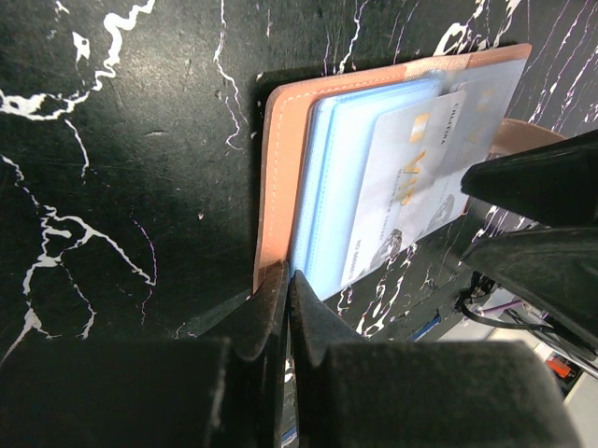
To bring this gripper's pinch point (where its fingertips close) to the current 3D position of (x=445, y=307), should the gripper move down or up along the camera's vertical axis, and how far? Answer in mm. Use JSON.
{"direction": "down", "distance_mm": 68}

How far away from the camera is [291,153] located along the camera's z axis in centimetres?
11.1

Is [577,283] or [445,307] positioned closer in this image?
[577,283]

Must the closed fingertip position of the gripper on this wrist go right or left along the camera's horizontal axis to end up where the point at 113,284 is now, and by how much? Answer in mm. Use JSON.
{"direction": "left", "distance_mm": 50}

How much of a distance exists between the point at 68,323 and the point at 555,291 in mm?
166

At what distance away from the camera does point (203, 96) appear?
3.60 inches

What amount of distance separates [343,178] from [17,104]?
0.090m

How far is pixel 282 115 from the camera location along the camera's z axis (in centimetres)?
10.2

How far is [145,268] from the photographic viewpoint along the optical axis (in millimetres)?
109

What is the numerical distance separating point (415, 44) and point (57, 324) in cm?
14.7

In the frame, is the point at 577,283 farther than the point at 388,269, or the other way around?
the point at 388,269

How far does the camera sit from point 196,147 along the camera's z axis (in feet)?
0.322

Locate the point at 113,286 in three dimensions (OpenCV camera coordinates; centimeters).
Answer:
(-5.2, 1.7, 10.6)

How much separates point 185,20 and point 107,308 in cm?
8.2

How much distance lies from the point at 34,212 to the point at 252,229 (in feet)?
0.216

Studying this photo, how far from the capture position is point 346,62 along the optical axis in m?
0.115

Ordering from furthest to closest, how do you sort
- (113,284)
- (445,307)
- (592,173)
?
(445,307), (592,173), (113,284)

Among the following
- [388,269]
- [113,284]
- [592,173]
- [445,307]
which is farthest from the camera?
[445,307]

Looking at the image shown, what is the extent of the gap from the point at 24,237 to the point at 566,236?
160mm

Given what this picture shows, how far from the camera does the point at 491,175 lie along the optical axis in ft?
0.554

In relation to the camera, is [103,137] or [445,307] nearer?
[103,137]

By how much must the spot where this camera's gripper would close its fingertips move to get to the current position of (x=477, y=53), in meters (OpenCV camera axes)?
(0.079, -0.091, 0.002)

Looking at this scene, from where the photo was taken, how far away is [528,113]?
23.7cm

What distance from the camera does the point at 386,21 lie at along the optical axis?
0.380 feet

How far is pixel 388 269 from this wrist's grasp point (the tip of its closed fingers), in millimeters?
101

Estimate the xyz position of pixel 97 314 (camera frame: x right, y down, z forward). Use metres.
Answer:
(-0.058, 0.026, 0.107)

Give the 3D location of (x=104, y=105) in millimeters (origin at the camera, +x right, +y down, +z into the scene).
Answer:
(-41, -26, 78)
